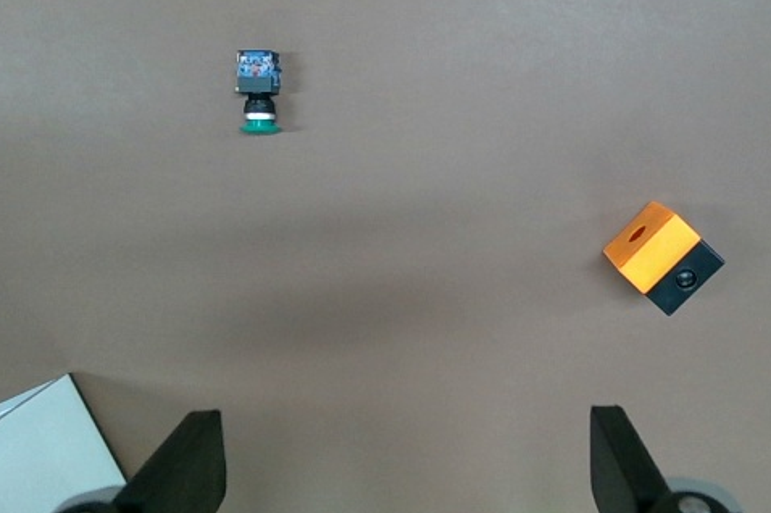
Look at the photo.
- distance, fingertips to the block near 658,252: 44 centimeters
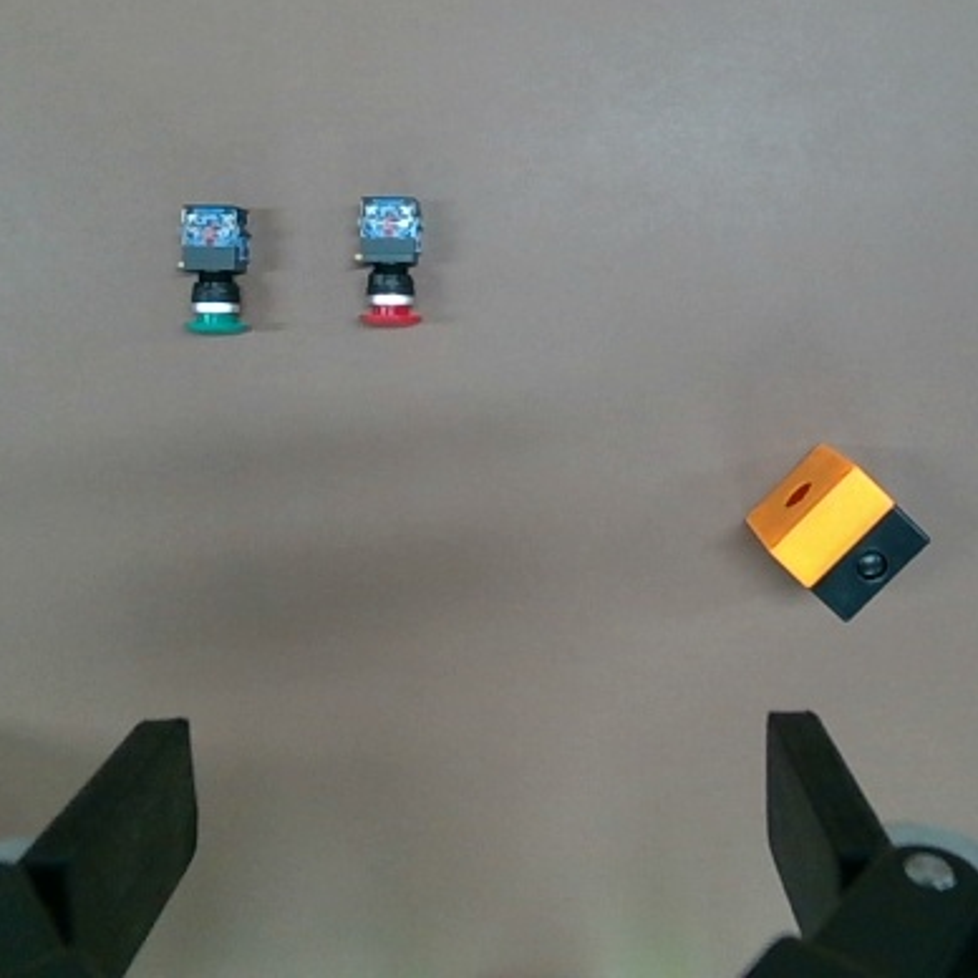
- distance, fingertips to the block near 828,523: 44 centimeters
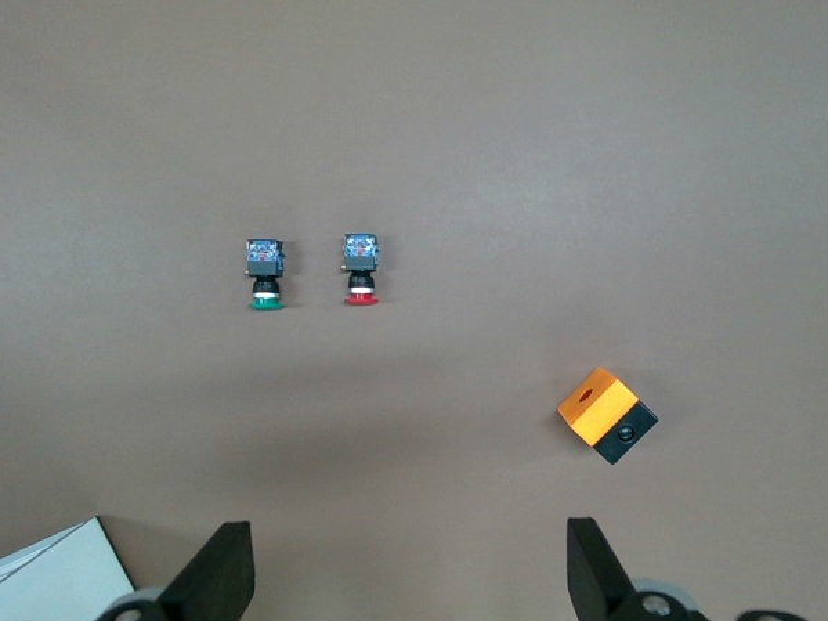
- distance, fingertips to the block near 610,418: 45 centimeters
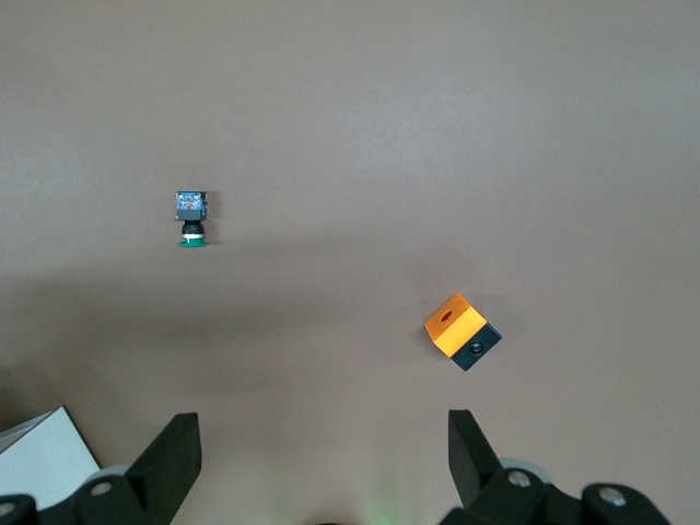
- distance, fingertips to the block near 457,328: 44 centimeters
